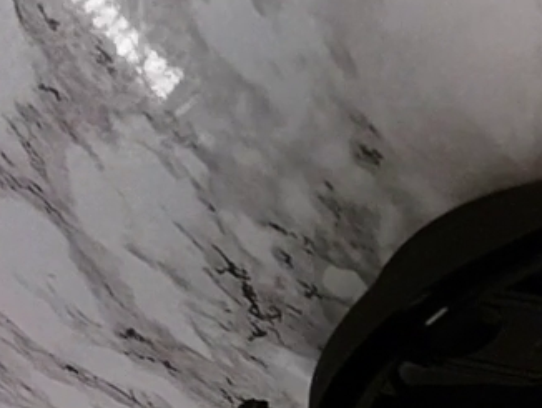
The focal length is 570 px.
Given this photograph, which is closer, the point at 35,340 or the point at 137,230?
the point at 137,230

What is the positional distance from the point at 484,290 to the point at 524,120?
0.027 m

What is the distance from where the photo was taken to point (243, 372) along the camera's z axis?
11.8cm

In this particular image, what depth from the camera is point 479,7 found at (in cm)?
7.3

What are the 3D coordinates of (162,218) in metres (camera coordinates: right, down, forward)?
(-0.019, 0.003, 0.098)

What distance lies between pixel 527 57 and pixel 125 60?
0.060 m

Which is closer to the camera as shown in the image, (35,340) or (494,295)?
(494,295)

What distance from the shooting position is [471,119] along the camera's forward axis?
83 mm

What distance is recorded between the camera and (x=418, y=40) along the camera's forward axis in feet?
0.253

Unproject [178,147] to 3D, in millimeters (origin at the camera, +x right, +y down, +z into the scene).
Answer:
(-15, -9, 90)

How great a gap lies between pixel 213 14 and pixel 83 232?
0.047 m

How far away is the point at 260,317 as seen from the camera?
0.109 meters

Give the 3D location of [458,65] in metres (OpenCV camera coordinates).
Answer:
(0.027, -0.020, 0.079)

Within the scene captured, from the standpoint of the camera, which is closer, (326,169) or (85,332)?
(326,169)

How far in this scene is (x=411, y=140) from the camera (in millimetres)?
86

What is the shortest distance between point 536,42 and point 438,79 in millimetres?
16

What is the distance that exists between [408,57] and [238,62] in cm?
2.5

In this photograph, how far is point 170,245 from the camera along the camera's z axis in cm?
10.1

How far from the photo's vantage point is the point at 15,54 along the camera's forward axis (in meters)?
0.084

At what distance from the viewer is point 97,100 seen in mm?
87
